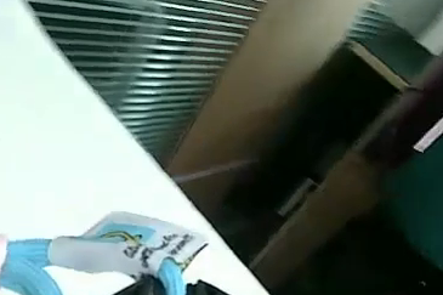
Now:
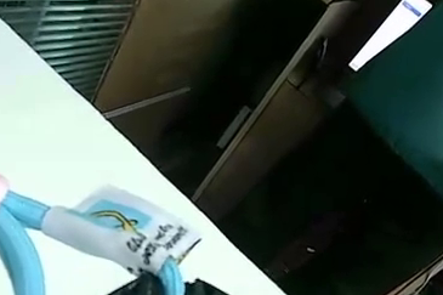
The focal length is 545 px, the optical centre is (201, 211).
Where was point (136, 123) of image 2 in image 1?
[200, 187]
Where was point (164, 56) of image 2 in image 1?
[235, 128]
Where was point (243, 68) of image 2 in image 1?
[309, 142]
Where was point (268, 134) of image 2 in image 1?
[330, 209]
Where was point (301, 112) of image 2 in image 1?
[364, 191]
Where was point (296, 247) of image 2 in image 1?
out of view
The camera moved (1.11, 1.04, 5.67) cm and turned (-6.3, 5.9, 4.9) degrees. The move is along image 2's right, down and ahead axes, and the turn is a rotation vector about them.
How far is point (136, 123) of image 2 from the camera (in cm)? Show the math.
Same point in image 1: (200, 187)
Lens distortion: small
Corrected for the turn = (200, 187) rotated by (6.3, -5.9, -4.9) degrees = (139, 129)
Shift in y = 129 - 123 = 6 px, too small to triangulate
Depth ≈ 173.8 cm
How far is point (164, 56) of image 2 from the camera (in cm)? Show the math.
Same point in image 1: (235, 128)
Lens distortion: small
Corrected for the turn = (235, 128) rotated by (6.3, -5.9, -4.9) degrees = (169, 65)
Shift in y = 65 - 56 = 9 px, too small to triangulate
Depth ≈ 157.3 cm
